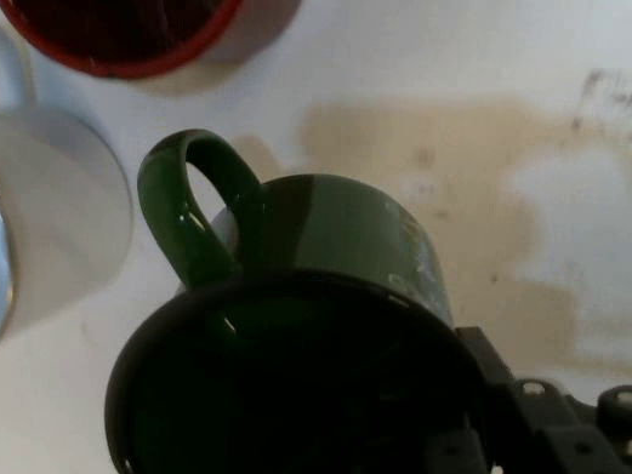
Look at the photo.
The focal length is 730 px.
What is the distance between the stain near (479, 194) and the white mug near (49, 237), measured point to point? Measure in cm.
17.6 centimetres
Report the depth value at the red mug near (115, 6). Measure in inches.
12.3 inches
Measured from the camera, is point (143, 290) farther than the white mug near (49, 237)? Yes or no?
yes
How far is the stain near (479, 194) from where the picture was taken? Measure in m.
0.312 metres
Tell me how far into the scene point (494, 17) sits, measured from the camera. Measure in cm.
29.6 centimetres
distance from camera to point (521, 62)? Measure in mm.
297 millimetres
